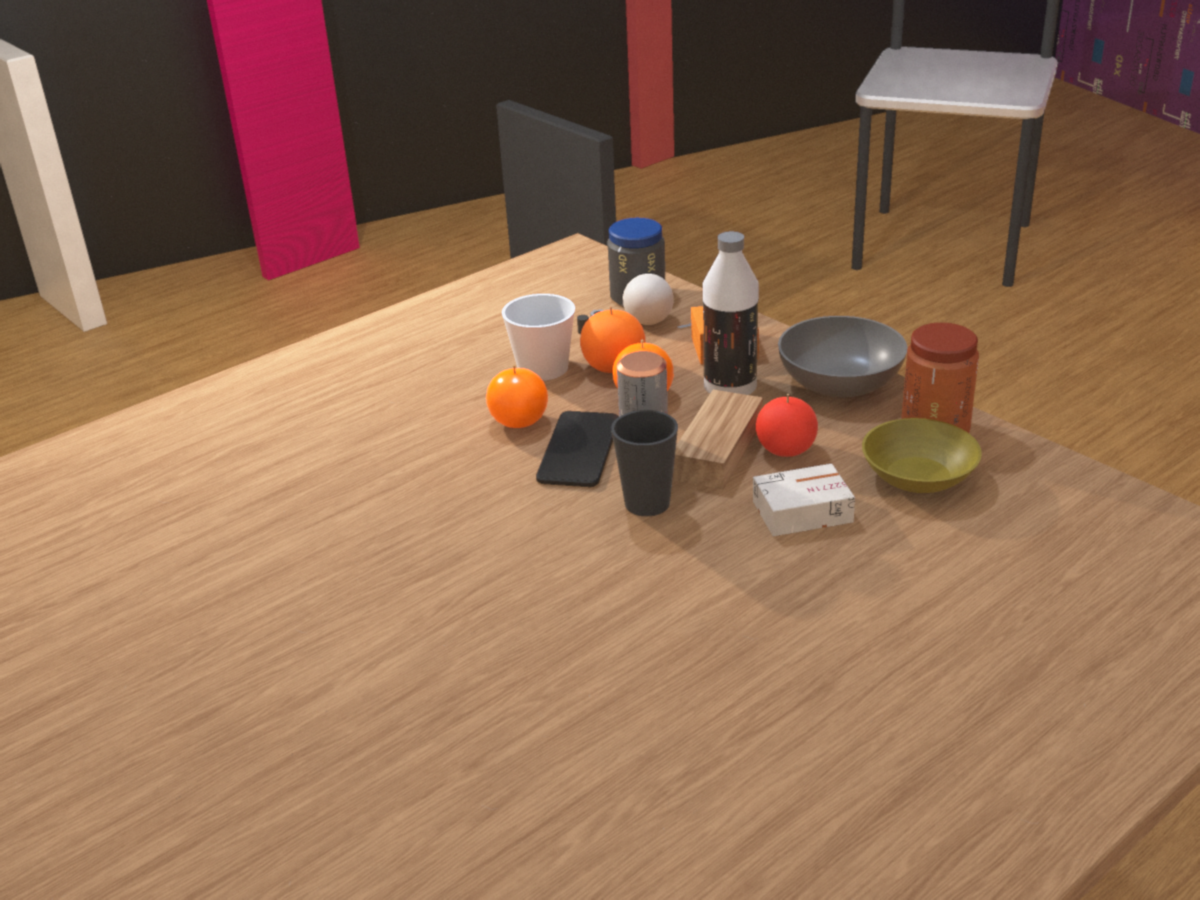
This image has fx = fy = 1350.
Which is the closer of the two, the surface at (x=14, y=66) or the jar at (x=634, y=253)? jar at (x=634, y=253)
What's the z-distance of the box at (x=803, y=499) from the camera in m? 1.39
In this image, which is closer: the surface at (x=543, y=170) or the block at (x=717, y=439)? block at (x=717, y=439)
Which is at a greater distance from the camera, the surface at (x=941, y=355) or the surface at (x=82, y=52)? surface at (x=82, y=52)
